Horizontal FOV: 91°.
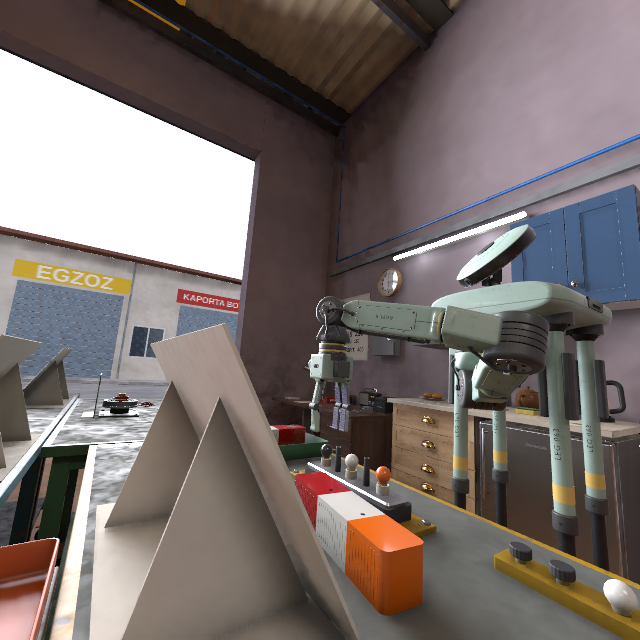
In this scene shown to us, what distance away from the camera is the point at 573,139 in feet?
6.73

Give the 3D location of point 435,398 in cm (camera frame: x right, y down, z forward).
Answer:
(81.5, 55.4, 221.3)

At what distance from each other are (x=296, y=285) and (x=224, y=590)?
379.4cm

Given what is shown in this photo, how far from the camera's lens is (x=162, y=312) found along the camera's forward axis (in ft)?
49.80

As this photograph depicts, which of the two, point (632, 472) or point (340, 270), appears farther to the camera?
point (340, 270)

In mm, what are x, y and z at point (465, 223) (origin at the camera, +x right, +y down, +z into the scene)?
(1195, -793, 2577)

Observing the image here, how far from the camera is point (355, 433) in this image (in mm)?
2431

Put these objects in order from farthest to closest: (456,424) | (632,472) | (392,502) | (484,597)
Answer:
1. (632,472)
2. (456,424)
3. (392,502)
4. (484,597)

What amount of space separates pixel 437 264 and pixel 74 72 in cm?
386.5

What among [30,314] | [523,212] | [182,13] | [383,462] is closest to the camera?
[523,212]

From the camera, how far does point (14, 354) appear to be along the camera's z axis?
2.491 ft

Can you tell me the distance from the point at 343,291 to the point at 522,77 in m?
2.47

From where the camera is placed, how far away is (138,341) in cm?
1445.6

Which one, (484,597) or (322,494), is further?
(322,494)

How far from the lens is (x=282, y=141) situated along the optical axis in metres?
4.10

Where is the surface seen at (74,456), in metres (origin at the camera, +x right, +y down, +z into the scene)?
(-0.666, 0.370, 0.851)

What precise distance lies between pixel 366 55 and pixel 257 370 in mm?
3778

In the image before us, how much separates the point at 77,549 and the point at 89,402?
151.4cm

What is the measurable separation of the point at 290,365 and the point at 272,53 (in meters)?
3.64

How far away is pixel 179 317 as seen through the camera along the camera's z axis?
15.55 meters

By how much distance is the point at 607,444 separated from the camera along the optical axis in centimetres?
127.0

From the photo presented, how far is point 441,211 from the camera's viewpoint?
2.84 metres
